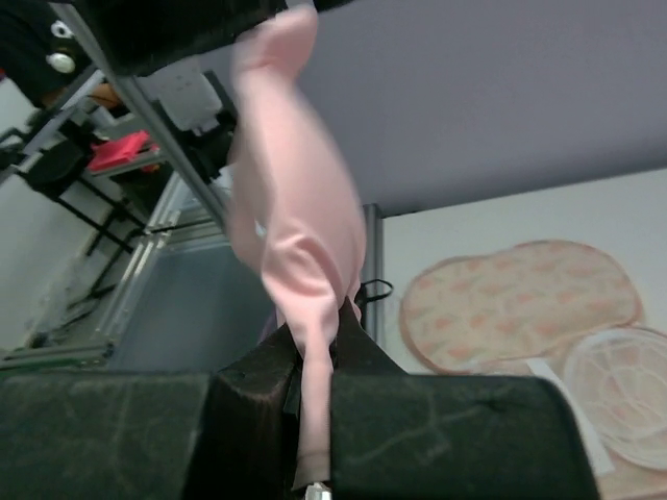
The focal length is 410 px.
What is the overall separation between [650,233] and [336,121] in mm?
507

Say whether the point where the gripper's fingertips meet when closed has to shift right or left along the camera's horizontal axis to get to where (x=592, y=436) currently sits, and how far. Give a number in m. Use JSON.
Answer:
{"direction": "right", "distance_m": 0.276}

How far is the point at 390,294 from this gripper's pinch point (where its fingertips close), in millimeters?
524

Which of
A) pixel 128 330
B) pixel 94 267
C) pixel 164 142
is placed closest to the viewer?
pixel 164 142

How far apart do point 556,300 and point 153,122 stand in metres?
0.59

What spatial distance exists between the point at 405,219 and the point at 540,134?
266 mm

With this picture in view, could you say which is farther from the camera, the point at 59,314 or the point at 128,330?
the point at 59,314

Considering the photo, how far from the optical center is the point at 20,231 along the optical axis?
6.871 feet

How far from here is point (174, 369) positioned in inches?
27.54

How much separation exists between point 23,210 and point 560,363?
2548mm

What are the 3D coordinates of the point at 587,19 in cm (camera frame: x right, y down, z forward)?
(33.2, -30.9, 54.8)

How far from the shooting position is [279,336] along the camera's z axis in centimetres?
9.8

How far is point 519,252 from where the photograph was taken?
0.63 metres

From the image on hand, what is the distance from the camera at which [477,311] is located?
0.59 metres

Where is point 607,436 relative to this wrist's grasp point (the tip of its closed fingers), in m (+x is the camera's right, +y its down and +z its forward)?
(0.293, 0.186, 0.290)

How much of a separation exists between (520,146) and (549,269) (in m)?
0.23

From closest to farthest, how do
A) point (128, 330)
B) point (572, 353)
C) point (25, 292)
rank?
point (572, 353), point (128, 330), point (25, 292)

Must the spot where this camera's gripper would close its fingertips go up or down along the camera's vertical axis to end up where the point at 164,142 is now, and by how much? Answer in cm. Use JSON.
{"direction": "up", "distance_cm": 16.6}

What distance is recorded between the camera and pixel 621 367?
1.577 feet

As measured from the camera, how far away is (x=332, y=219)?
120 mm

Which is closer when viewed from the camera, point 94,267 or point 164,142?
point 164,142

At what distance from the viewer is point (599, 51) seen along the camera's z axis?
0.58 meters

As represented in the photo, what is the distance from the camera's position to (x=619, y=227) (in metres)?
0.61

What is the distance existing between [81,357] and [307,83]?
0.65 metres

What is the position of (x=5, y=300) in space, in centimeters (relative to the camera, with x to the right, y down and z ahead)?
(-164.7, 25.7, 198.6)

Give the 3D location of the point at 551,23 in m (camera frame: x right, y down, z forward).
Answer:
(0.287, -0.307, 0.553)

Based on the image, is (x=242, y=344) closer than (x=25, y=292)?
Yes
